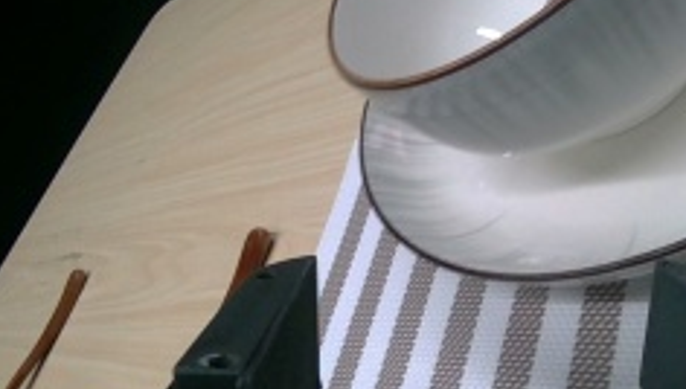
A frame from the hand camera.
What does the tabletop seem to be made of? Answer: Light-coloured wood
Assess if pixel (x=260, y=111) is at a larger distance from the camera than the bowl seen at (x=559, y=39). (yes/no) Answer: Yes.
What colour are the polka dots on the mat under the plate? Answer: The mat has no polka dots; it has grey-brown and white stripes.
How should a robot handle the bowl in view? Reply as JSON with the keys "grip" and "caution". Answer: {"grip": "hold it gently but securely by the rim or side", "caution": "it looks breakable, so avoid knocking it or squeezing too hard"}
